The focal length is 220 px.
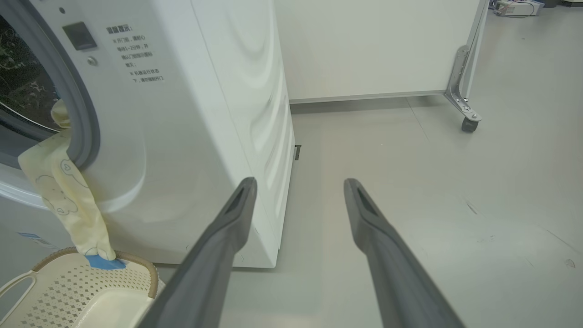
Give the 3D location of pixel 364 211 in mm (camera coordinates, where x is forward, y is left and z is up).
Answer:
(90, -31, -12)

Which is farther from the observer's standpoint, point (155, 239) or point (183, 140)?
point (155, 239)

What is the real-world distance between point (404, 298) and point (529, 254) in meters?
0.614

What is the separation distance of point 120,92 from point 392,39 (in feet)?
2.712

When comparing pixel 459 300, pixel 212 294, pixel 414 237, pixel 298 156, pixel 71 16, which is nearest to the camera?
pixel 212 294

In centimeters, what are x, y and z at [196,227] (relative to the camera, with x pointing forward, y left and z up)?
(37.0, 15.1, -7.6)

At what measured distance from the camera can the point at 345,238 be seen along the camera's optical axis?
530 millimetres

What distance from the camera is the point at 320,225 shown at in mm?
570

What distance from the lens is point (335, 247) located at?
518 millimetres

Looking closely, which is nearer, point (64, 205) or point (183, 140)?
point (183, 140)

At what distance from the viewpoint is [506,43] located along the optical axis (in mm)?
1376

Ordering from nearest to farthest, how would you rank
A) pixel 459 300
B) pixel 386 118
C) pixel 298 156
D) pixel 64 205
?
pixel 64 205
pixel 459 300
pixel 298 156
pixel 386 118

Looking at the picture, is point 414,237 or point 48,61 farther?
point 414,237

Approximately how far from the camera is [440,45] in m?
0.731

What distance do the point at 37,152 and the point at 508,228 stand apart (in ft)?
2.921

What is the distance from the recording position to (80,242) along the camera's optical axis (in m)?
0.376

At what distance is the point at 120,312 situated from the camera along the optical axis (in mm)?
455

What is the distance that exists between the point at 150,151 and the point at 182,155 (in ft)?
0.116

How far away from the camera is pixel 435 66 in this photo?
30.64 inches

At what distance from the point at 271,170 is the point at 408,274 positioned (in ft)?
1.370

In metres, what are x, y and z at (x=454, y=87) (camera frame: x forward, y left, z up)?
(0.818, -0.630, 0.354)

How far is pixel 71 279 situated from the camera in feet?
1.472

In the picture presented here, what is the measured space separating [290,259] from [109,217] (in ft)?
1.167
